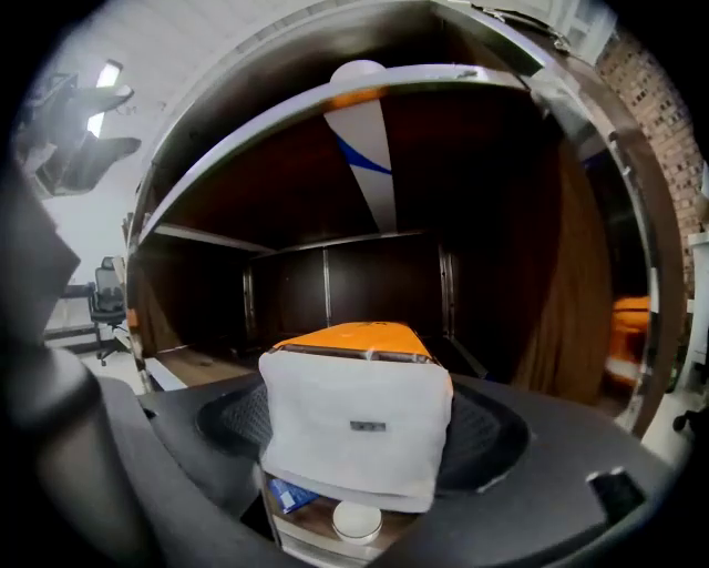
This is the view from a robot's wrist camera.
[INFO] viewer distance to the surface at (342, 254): 53.9 cm.
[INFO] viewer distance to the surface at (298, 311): 59.7 cm.
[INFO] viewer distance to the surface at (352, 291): 54.4 cm.
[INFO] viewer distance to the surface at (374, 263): 51.9 cm.
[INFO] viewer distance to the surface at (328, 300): 56.5 cm.
